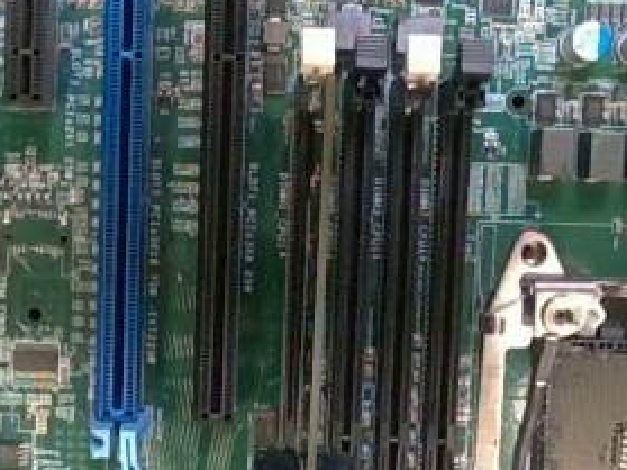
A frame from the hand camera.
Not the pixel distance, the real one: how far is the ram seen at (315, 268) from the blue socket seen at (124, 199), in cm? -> 4.2
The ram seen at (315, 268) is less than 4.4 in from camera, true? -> no
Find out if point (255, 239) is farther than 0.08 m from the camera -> yes
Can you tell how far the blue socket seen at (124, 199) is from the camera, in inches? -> 7.1
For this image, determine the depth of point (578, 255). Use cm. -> 19.7
